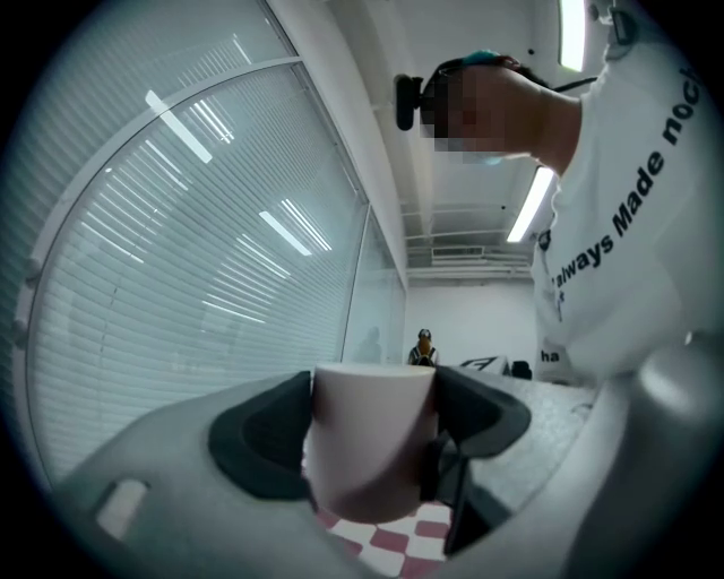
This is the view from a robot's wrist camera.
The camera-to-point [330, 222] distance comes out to 86.9 cm.
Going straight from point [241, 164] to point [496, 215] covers 327.5 cm.
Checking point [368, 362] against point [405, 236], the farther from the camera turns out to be point [405, 236].
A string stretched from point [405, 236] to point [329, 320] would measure 263.2 cm.
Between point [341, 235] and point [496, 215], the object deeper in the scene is point [496, 215].
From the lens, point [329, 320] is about 85.8 cm away.
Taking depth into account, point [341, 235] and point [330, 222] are 12.1 cm apart.
